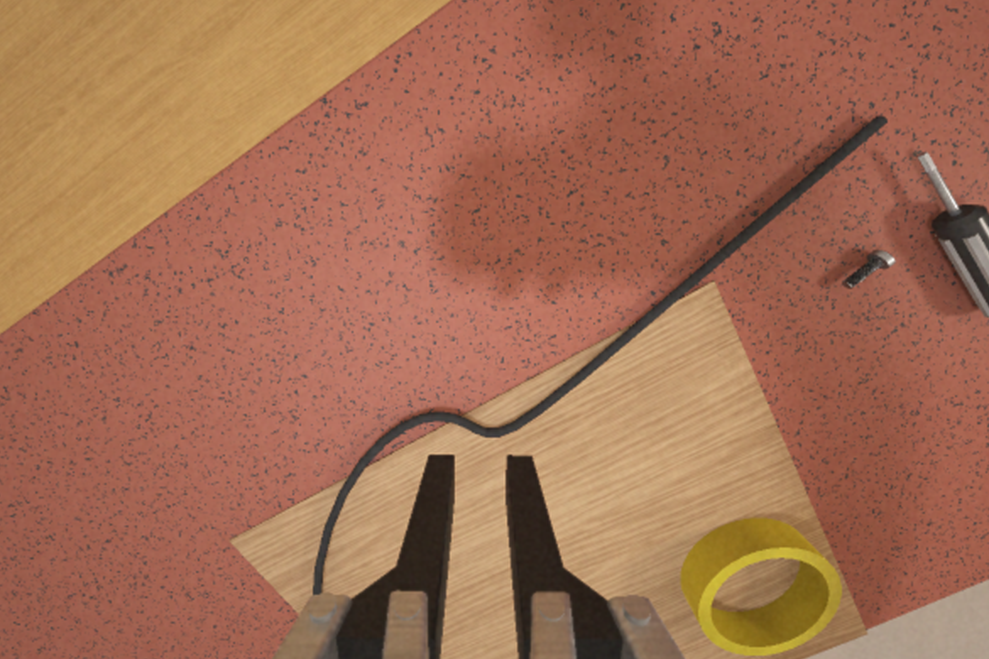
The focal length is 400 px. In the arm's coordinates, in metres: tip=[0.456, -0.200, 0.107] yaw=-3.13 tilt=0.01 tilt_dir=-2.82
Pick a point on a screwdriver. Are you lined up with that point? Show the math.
Screwdriver: at (978, 250)
Spot straight below the gripper: (478, 341)
Gap right in the image ≈ 0.257 m
Gap up in the image ≈ 0.055 m
Image right, in the arm's axes = (cos(yaw), sin(yaw)) = (cos(-3.13), sin(-3.13)) = (-1.000, -0.012)
Image up, in the arm's axes = (-sin(yaw), cos(yaw)) = (0.012, -1.000)
Move = gap right * image right + gap up * image up = 0.257 * (-1.000, -0.012) + 0.055 * (0.012, -1.000) = (-0.256, -0.058) m
New position = tip + move = (0.456, -0.200) + (-0.256, -0.058) = (0.200, -0.258) m
Distance to move = sqrt((-0.256)^2 + (-0.058)^2) = 0.262 m
Lined up (within 0.02 m)? 0.262 >= 0.02, so no
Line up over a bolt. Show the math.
Bolt: at (869, 267)
Spot straight below the gripper: (478, 341)
Gap right in the image ≈ 0.214 m
Gap up in the image ≈ 0.045 m
Image right, in the arm's axes = (cos(yaw), sin(yaw)) = (cos(-3.13), sin(-3.13)) = (-1.000, -0.012)
Image up, in the arm's axes = (-sin(yaw), cos(yaw)) = (0.012, -1.000)
Move = gap right * image right + gap up * image up = 0.214 * (-1.000, -0.012) + 0.045 * (0.012, -1.000) = (-0.213, -0.048) m
New position = tip + move = (0.456, -0.200) + (-0.213, -0.048) = (0.243, -0.248) m
Distance to move = sqrt((-0.213)^2 + (-0.048)^2) = 0.218 m
Lined up to begin with (within 0.02 m)? 0.218 >= 0.02, so no
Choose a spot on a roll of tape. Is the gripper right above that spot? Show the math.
Roll of tape: at (773, 617)
Spot straight below the gripper: (478, 341)
Gap right in the image ≈ 0.210 m
Gap up in the image ≈ -0.204 m
Image right, in the arm's axes = (cos(yaw), sin(yaw)) = (cos(-3.13), sin(-3.13)) = (-1.000, -0.012)
Image up, in the arm's axes = (-sin(yaw), cos(yaw)) = (0.012, -1.000)
Move = gap right * image right + gap up * image up = 0.210 * (-1.000, -0.012) + (-0.204) * (0.012, -1.000) = (-0.212, 0.201) m
New position = tip + move = (0.456, -0.200) + (-0.212, 0.201) = (0.244, 0.001) m
Distance to move = sqrt((-0.212)^2 + 0.201^2) = 0.292 m
Lined up (within 0.02 m)? 0.292 >= 0.02, so no
